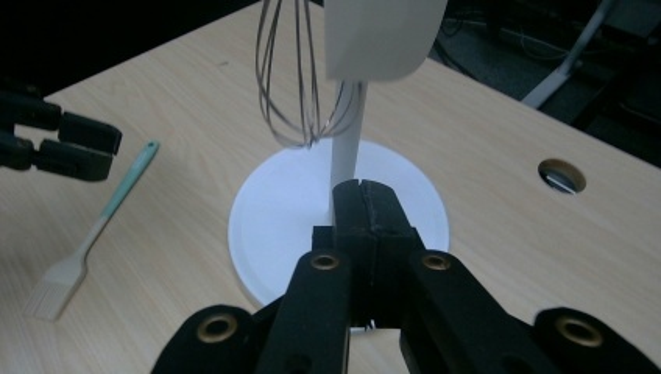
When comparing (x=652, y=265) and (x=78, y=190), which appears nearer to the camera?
(x=652, y=265)

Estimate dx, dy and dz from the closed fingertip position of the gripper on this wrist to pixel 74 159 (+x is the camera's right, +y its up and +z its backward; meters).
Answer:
(-0.179, 0.024, -0.111)

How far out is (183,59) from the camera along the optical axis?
0.499 meters

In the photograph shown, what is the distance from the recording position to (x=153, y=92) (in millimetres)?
454

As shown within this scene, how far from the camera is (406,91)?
45.7 centimetres

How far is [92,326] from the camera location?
10.88 inches

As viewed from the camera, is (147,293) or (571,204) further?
(571,204)

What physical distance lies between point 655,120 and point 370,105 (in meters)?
0.767

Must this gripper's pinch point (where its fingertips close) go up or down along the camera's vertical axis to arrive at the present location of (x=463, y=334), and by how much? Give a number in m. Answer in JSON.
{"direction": "down", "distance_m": 0.017}

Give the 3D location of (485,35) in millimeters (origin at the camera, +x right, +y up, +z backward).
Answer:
(789, 768, -1705)

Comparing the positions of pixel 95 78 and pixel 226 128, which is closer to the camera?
pixel 226 128

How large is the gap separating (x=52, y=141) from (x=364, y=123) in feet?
0.994

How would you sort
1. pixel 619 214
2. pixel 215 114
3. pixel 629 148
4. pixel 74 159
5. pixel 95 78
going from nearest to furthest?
pixel 74 159
pixel 619 214
pixel 215 114
pixel 95 78
pixel 629 148

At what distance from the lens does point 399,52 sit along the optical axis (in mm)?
175

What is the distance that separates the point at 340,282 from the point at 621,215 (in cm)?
40.5

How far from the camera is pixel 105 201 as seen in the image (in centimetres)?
35.0

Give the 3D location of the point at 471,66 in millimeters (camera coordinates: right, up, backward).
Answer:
(653, 555, -1554)

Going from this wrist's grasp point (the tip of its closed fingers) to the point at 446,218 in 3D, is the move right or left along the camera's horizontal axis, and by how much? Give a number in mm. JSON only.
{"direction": "right", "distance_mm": 103}

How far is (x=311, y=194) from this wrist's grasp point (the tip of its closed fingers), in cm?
23.2

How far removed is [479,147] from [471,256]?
14.6cm

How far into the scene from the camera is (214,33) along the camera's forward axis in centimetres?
54.1

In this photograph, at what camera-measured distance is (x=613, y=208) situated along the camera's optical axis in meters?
0.349

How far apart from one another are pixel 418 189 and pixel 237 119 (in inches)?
9.28

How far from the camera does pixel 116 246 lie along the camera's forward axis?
1.046 feet

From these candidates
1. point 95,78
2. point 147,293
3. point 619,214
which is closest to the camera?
point 147,293

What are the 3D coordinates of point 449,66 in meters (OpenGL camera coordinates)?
(0.551, 0.554, -1.551)

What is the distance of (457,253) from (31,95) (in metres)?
0.366
